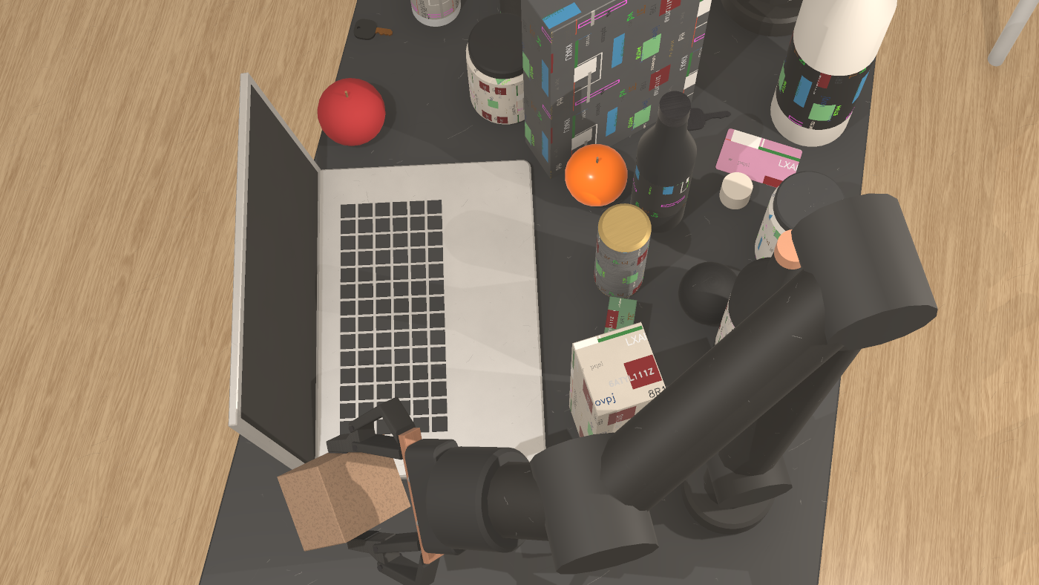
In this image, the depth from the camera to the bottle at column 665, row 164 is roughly 1.36 meters.
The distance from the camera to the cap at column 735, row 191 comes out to 1.49 meters.
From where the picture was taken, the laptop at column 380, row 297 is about 1.47 meters away.
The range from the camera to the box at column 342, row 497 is 1.03 meters.
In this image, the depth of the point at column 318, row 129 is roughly 2.44 meters.
